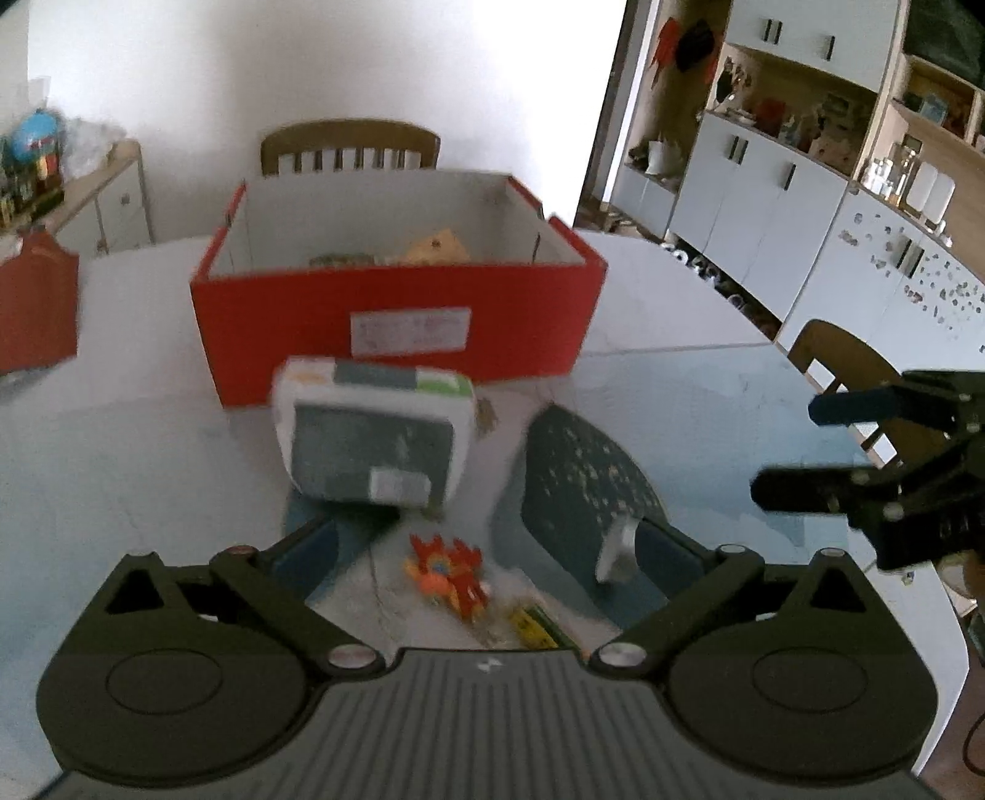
breadth of the tissue pack (centimetres) ... 7.7
the tissue pack vs the table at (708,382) nearer camera ... tissue pack
distance from camera to the red box (centimetres) ... 29.1
